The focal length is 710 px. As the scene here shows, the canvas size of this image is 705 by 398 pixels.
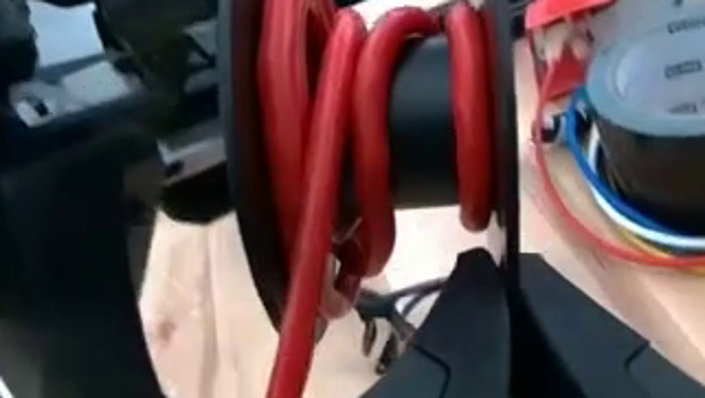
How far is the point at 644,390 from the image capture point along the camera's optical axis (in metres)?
0.063

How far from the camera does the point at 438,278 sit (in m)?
0.392

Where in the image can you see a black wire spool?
(427, 130)

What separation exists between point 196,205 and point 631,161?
22.4cm

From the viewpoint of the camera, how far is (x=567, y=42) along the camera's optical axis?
1.499 ft

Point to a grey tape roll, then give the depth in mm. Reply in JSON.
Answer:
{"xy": [703, 89], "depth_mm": 328}

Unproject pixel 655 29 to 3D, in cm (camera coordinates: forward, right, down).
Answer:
(36.2, 16.3, -9.1)

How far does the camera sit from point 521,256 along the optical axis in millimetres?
99

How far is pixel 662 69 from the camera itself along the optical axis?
34.8 cm

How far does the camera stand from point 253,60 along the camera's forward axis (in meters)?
0.100

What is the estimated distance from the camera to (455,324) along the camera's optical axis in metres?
0.078

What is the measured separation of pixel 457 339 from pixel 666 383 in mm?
21

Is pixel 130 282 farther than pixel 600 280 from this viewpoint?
No

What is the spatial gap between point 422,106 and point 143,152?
5.6 centimetres

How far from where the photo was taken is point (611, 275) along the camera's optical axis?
1.140 feet

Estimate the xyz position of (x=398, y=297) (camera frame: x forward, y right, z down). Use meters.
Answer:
(0.347, 0.024, 0.048)

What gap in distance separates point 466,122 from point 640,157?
259mm

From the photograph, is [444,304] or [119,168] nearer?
[444,304]
